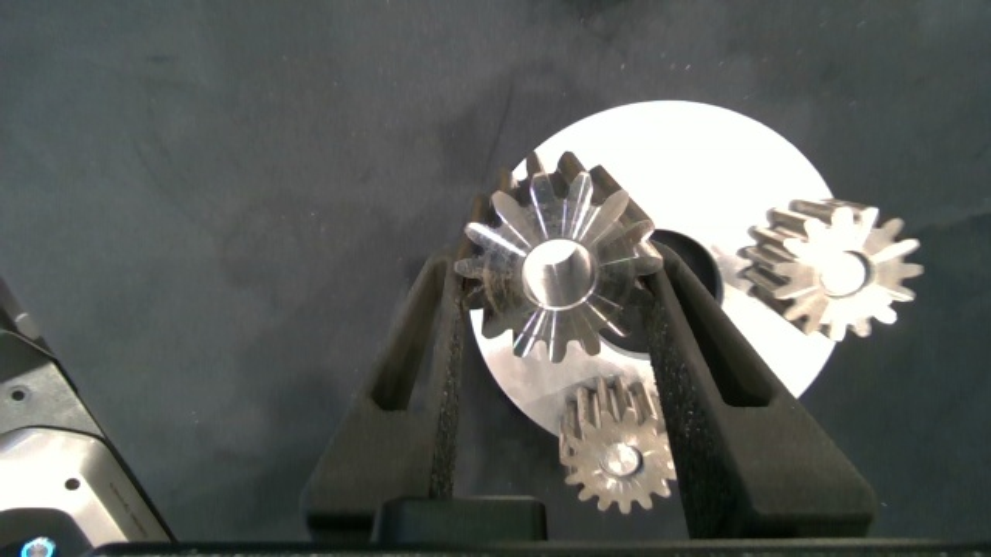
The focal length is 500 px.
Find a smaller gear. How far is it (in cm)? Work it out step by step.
Pixel: (617, 461)
Opposite edges: (598, 380), (628, 511)
Size in pixels = sqrt((628 - 598)^2 + (511 - 380)^2) = 134 px
Actual size ≈ 4.6 cm
Depth = focal length * actual size / size in pixels = 500 * 4.6 / 134 = 17.2 cm
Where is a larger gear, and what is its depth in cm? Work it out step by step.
Pixel: (827, 273)
Opposite edges: (814, 332), (848, 203)
Size in pixels = sqrt((848 - 814)^2 + (332 - 203)^2) = 133 px
Actual size ≈ 3.9 cm
Depth = focal length * actual size / size in pixels = 500 * 3.9 / 133 = 14.7 cm
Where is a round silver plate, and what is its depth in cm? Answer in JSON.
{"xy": [706, 169], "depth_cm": 17.1}
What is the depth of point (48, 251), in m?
0.213
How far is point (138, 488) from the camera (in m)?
0.319
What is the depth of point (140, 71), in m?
0.190
